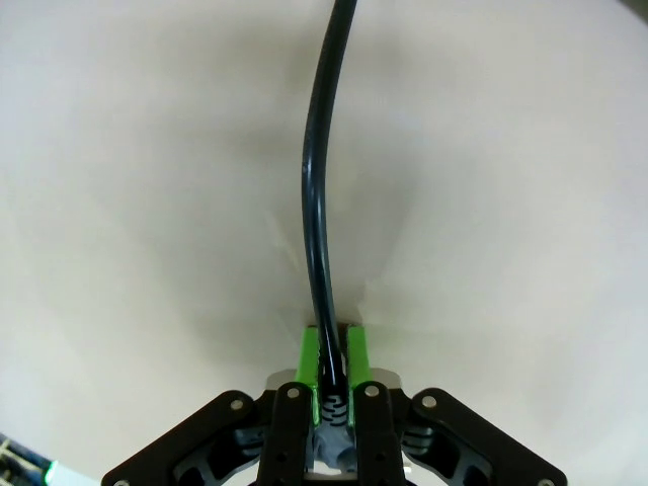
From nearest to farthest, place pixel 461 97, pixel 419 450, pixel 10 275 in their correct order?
1. pixel 419 450
2. pixel 461 97
3. pixel 10 275

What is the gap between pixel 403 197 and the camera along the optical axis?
131 millimetres

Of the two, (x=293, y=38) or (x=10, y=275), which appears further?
(x=10, y=275)

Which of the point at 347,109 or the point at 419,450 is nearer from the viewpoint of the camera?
the point at 419,450

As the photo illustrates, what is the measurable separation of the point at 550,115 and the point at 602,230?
6.1 cm

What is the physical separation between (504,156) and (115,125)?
14.7 centimetres

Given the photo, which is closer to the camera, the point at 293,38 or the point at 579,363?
the point at 293,38

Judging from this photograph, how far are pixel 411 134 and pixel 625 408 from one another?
0.25m

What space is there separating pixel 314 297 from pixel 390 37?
90 millimetres

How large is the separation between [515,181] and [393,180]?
0.05 meters

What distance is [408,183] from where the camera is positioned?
12.8 cm

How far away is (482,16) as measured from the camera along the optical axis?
0.337 ft

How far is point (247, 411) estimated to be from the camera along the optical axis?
3.82 inches

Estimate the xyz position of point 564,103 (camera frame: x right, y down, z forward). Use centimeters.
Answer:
(9.1, -5.7, 11.3)

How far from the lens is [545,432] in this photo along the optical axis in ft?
0.62

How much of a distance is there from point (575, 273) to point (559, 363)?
5.6 centimetres

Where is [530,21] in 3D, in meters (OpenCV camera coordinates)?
(0.073, -0.084, 0.102)

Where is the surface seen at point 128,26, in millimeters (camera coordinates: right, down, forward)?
(-74, -83, 103)

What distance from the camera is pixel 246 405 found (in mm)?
100

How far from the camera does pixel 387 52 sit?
0.11m

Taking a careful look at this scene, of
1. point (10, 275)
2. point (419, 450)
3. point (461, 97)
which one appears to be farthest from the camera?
point (10, 275)

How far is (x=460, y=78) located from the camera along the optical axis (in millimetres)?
113

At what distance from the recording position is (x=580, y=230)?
0.13 metres
